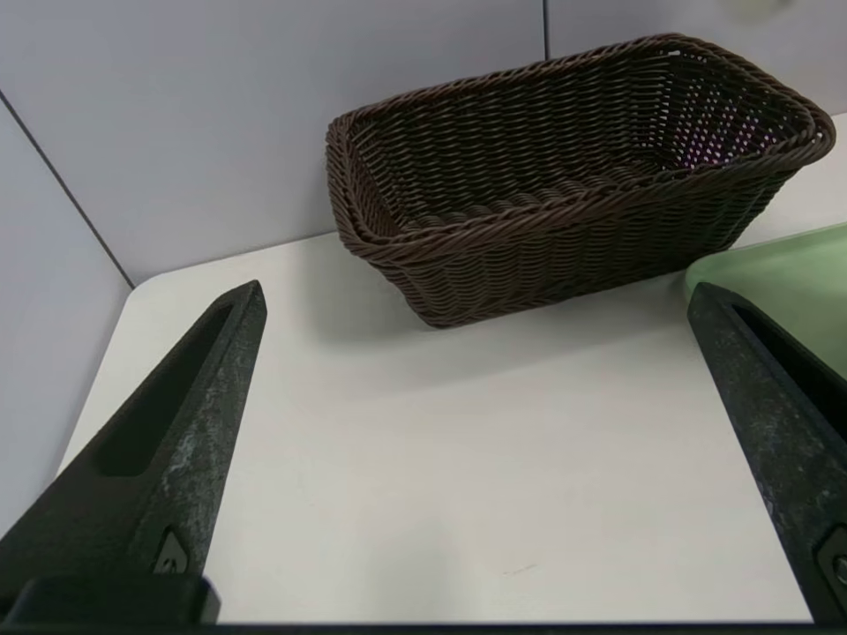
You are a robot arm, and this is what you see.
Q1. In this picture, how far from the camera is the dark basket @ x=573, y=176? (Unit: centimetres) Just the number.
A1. 49.2

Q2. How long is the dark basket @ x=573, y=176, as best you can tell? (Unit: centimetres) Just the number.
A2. 29.2

